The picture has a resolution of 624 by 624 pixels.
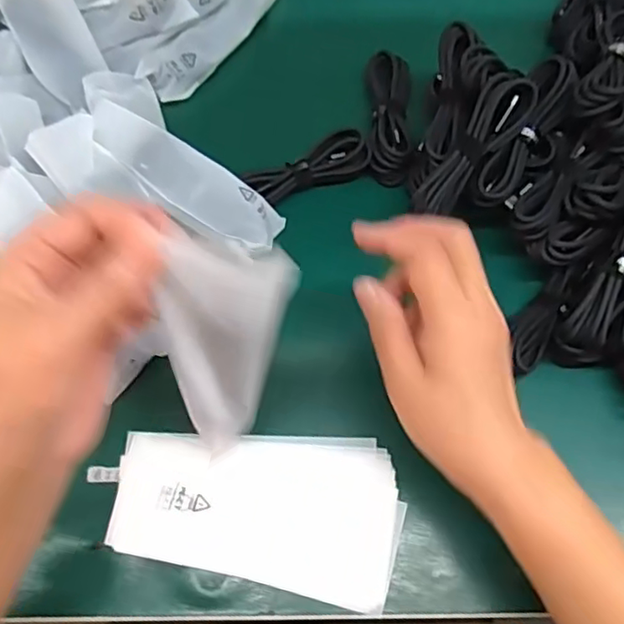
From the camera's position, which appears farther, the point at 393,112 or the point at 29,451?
the point at 393,112

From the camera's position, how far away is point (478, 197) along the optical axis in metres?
0.418

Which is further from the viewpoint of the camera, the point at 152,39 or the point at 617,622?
the point at 152,39

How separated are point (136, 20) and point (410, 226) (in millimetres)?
293

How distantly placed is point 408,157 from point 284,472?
9.66 inches

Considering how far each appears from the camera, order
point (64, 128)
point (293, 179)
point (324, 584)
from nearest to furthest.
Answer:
point (324, 584) < point (64, 128) < point (293, 179)

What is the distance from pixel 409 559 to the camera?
0.359 m

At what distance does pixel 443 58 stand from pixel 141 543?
384 mm

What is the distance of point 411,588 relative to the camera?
352mm

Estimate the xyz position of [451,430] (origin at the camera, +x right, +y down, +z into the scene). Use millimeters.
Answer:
(68, 58, 296)

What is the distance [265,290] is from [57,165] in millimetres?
221

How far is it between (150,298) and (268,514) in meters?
0.182

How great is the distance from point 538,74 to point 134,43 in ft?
0.983

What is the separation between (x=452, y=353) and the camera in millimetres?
292

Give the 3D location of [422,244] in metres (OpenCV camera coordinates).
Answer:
(0.055, -0.033, 0.308)

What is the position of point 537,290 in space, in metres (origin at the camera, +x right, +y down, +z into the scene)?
(0.160, -0.015, 0.438)

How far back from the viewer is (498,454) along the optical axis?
29.0 cm

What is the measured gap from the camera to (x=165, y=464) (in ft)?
1.248

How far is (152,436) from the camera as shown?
15.38 inches

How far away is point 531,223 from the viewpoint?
0.407 metres

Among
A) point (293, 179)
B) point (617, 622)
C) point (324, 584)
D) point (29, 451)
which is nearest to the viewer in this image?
point (29, 451)

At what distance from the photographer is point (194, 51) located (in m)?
0.494

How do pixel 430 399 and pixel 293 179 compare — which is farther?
pixel 293 179
